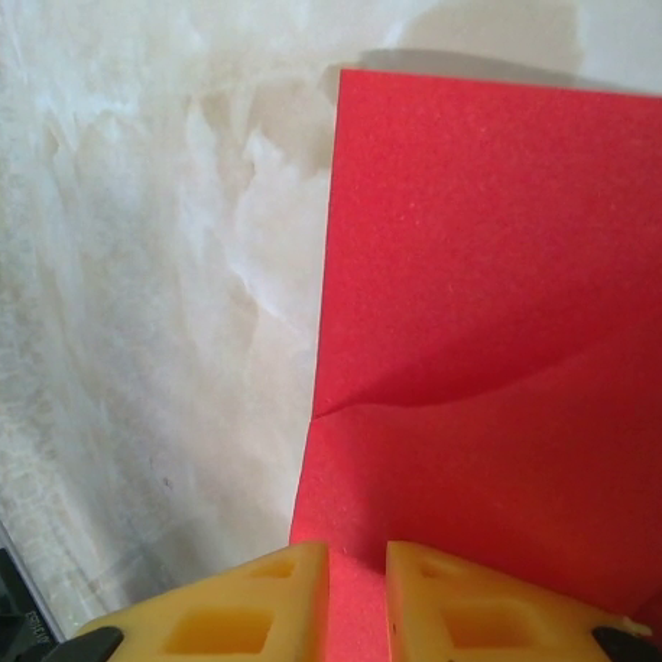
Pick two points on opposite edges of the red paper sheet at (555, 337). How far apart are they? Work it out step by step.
Actual size ≈ 5.9 cm
Opposite edges: (555, 90), (555, 589)
Size in the image = 589 − 90 = 499 px
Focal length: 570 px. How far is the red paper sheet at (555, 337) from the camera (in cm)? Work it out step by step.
Distance from the camera = focal length × actual size ÷ size in the image = 570 × 5.9 ÷ 499 = 6.7 cm
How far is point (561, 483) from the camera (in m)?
0.068
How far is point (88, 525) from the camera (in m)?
0.228
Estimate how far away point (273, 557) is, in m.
0.082
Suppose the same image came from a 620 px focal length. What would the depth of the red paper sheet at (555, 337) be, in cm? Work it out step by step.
Distance from the camera = focal length × actual size ÷ size in the image = 620 × 5.9 ÷ 499 = 7.3 cm
